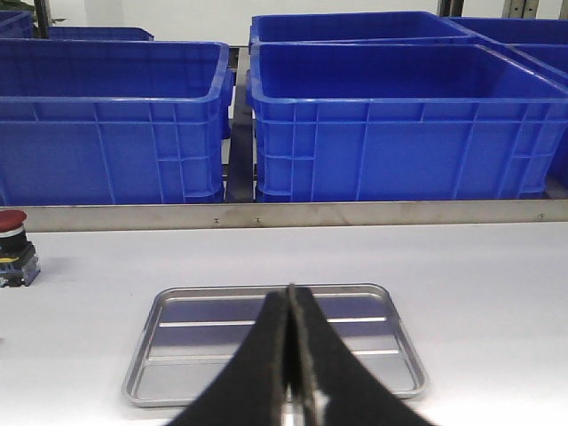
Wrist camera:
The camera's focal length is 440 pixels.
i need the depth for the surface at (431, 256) Around 53.7 cm.
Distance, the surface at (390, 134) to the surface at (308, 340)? Close to 50.5 cm.
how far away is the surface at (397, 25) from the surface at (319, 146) Around 67.7 cm.
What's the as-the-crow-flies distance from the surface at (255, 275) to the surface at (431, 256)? 21.8 cm or so.
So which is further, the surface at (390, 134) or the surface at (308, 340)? The surface at (390, 134) is deeper.
